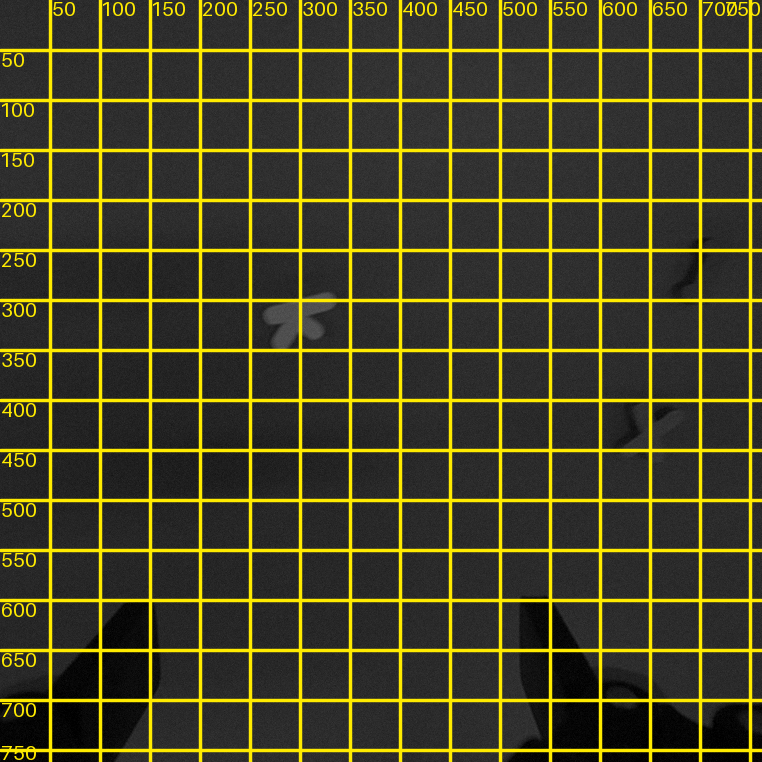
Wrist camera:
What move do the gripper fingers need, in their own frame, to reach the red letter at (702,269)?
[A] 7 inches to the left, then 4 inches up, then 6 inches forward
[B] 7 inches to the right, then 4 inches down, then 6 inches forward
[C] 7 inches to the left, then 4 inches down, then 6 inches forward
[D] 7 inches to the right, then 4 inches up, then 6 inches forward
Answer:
[D]
